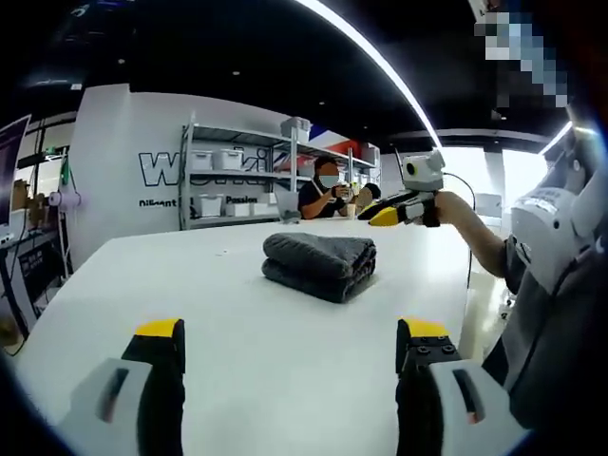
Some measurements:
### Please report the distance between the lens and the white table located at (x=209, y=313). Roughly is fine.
241 mm

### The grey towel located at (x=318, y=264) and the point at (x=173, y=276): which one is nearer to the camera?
the grey towel located at (x=318, y=264)

